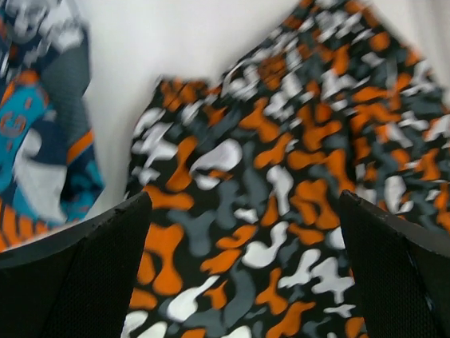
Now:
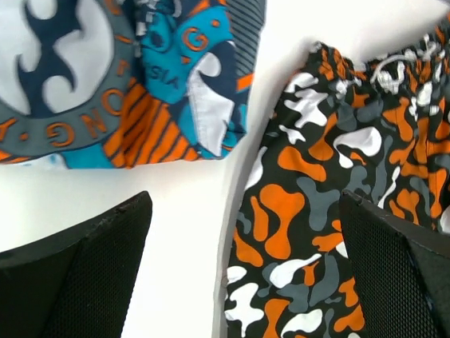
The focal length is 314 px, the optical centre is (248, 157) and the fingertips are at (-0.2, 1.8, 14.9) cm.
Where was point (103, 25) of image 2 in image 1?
out of view
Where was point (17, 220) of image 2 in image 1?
out of view
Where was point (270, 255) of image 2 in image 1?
[161, 293]
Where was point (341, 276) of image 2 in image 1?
[257, 287]
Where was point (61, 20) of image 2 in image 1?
out of view
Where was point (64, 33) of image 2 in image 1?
out of view
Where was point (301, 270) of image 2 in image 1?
[204, 296]
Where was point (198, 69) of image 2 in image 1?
[22, 150]
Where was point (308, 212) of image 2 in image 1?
[187, 240]
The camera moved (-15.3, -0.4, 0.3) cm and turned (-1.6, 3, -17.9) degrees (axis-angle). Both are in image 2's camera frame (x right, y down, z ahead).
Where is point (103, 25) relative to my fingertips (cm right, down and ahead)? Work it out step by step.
Same point in image 1: out of view, so can't triangulate
Estimated depth ≈ 22.3 cm
Right of the camera = (x - centre x) · depth / focal length = (103 - 248) · 22.3 / 314 = -10.3 cm
Down from the camera = (y - centre y) · depth / focal length = (25 - 157) · 22.3 / 314 = -9.4 cm
Offset = (right, down, depth) - fingertips = (-10.3, -9.4, 22.3) - (-0.2, 1.8, 14.9) = (-10.1, -11.2, 7.4) cm
Between the fingers? no
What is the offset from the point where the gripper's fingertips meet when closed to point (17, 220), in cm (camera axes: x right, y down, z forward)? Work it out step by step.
Same point in image 1: out of view, so can't triangulate
Estimated depth ≈ 24.1 cm
Right of the camera ≈ -18.0 cm
Down from the camera ≈ 4.9 cm
Offset = (right, down, depth) - fingertips = (-18.0, 4.9, 24.1) - (-0.2, 1.8, 14.9) = (-17.8, 3.1, 9.2) cm
Between the fingers? no
